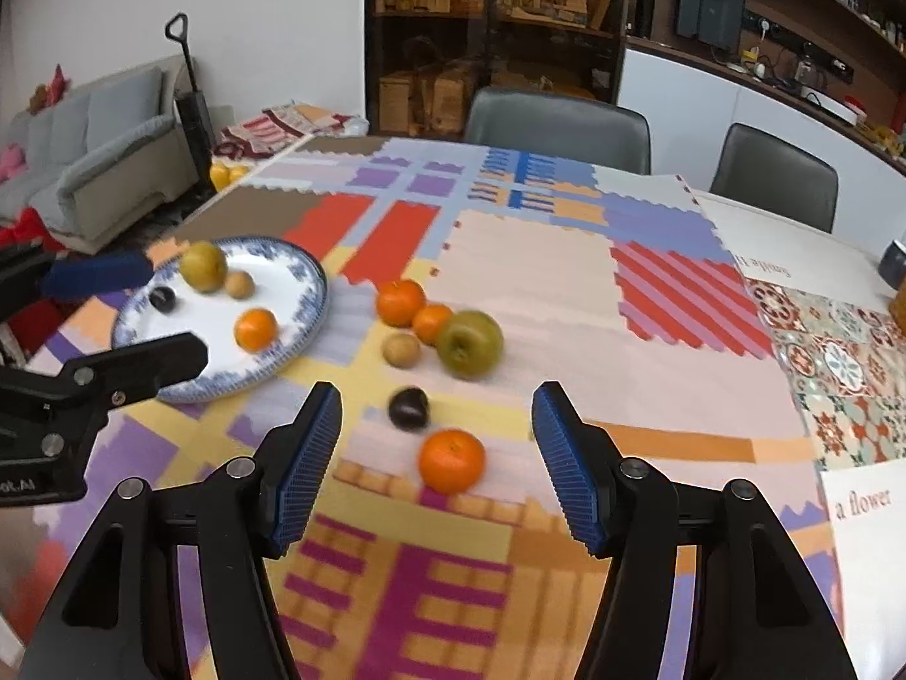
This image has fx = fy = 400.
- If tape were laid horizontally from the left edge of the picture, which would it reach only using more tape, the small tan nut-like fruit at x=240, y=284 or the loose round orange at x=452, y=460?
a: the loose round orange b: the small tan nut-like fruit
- a
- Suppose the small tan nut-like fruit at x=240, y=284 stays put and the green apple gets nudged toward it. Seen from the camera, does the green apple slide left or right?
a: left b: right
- a
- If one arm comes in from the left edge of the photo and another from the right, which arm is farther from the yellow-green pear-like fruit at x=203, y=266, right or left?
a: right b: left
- a
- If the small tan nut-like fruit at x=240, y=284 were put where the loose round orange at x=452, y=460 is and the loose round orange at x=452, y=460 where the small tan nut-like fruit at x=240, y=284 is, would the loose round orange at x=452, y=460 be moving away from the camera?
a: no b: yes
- b
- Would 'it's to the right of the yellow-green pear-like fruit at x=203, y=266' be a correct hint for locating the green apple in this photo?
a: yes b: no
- a
